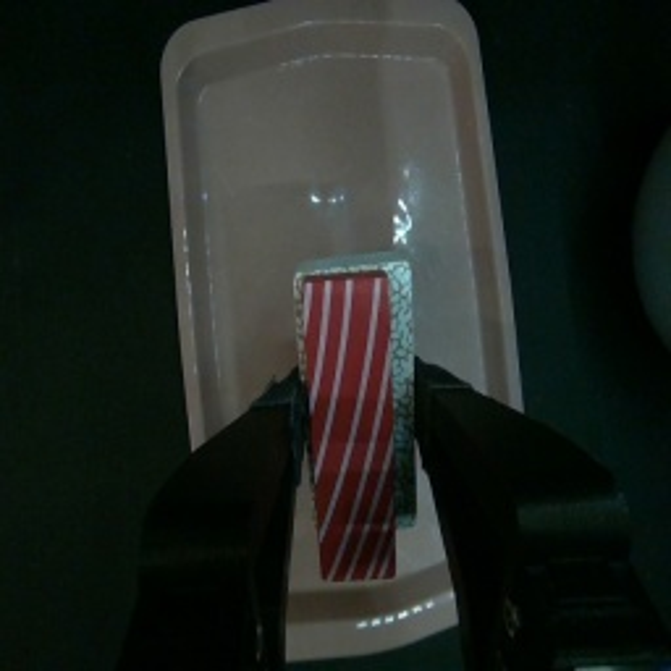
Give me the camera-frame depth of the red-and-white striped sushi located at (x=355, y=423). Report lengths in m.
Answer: Its depth is about 0.113 m.
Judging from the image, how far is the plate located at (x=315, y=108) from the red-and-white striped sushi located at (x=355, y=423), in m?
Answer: Roughly 0.155 m.
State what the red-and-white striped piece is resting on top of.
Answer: A pale, speckled block
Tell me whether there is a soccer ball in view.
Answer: No, there is no soccer ball in view.
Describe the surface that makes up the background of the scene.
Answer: The background is a very dark, nearly black surface in dim light.
